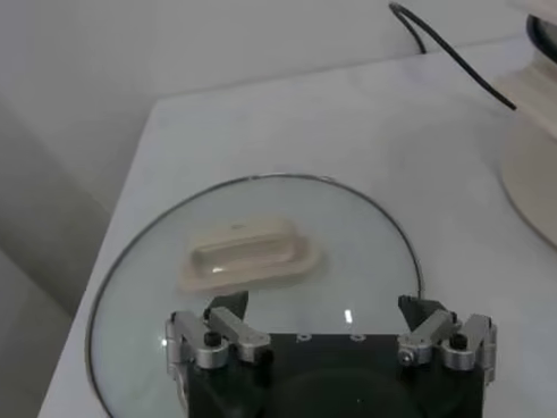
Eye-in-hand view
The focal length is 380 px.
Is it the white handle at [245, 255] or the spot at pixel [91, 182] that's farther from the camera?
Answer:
spot at pixel [91, 182]
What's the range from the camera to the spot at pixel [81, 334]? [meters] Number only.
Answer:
0.311
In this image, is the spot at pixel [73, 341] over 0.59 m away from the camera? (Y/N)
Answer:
N
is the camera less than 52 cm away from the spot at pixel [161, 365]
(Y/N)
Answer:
Y
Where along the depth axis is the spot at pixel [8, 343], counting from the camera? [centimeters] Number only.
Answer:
55.7
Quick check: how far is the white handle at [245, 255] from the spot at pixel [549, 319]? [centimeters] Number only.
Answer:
22.3
